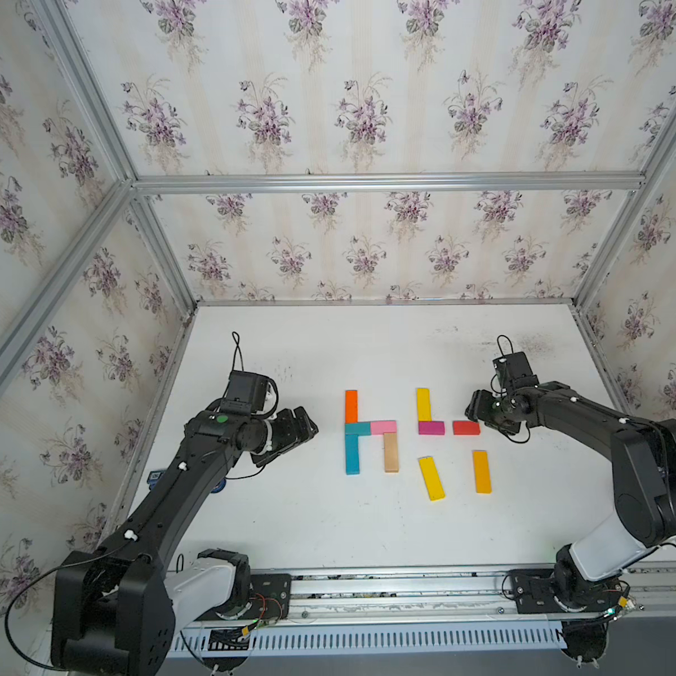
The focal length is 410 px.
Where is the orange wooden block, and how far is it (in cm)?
(351, 396), 100.9 cm
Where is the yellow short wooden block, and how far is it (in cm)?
(424, 398), 100.8 cm
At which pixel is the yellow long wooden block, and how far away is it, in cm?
(435, 491), 87.5 cm
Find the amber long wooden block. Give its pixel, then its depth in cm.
(483, 477), 90.4 cm
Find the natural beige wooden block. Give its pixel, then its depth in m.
(391, 441), 0.939 m
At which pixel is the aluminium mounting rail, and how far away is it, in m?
(480, 595), 0.763 m
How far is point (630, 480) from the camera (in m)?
0.476
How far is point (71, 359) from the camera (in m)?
0.796
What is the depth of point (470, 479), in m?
0.900
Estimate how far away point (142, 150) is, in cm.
90.9
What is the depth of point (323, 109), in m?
0.873
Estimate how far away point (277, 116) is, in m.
0.875
